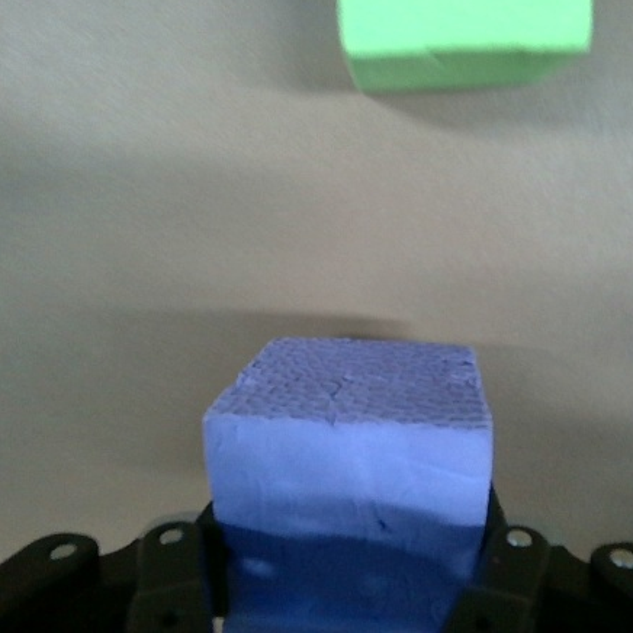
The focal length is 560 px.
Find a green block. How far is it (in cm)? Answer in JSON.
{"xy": [440, 12], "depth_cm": 13.0}
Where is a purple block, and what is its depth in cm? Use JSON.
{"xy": [350, 447], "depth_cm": 11.0}
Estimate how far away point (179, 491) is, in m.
0.217
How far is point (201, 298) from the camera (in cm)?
20.2
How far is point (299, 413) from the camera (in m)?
0.112
